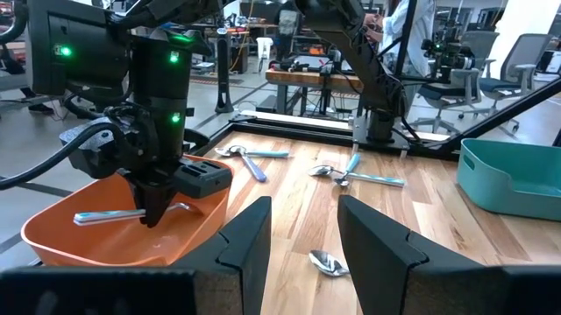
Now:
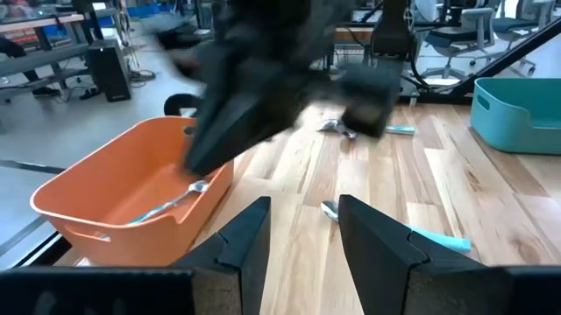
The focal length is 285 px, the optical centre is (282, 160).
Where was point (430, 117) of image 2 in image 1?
[419, 171]
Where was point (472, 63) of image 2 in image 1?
[461, 116]
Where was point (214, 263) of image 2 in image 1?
on the gripper
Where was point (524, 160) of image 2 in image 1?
[507, 222]
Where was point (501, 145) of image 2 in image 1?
[486, 205]
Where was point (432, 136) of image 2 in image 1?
[421, 190]
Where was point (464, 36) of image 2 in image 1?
[453, 91]
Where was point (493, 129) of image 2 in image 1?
[477, 188]
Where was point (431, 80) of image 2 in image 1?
[422, 134]
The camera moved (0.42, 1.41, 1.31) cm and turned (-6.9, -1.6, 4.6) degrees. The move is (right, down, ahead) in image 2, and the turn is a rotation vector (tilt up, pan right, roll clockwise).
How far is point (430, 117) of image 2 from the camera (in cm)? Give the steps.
In image 1: (419, 171)
Lens distortion: small
Corrected for the turn = (419, 171) rotated by (6.9, 1.6, -4.6) degrees = (429, 125)
Disparity in y = 125 - 117 = 8 px, too small to triangulate
Estimated depth ~ 55.6 cm
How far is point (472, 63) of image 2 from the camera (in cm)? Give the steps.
In image 1: (461, 116)
Lens distortion: small
Corrected for the turn = (461, 116) rotated by (6.9, 1.6, -4.6) degrees = (472, 63)
Disparity in x = 472 - 472 = 0 px, too small to triangulate
Estimated depth ~ 325.4 cm
